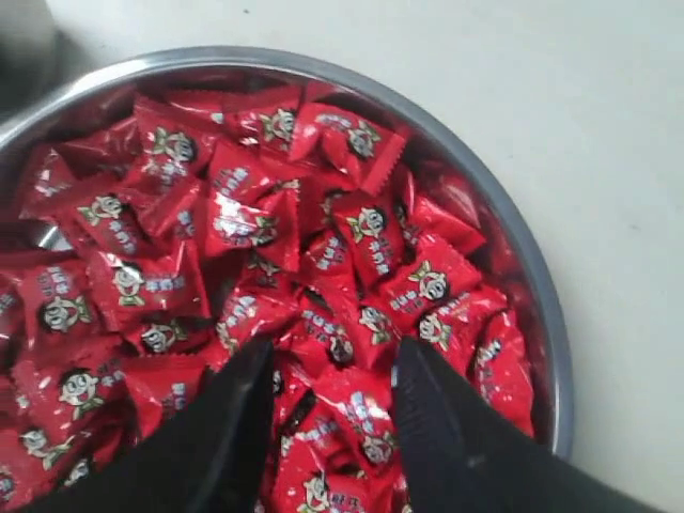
Would you say the bowl at (96, 100) is left or right of the gripper?
Answer:
left
how far do I still have to push forward to be even with the red candy at (440, 273)
Measure in cm. No need to be exact.
Answer:
8
How far ahead, along the approach direction, is the bowl at (96, 100) from the gripper fingers, in cm? No need to be exact.
Answer:
10
gripper axis vs the red candy at (440, 273): inside 2 cm?
Answer:
no
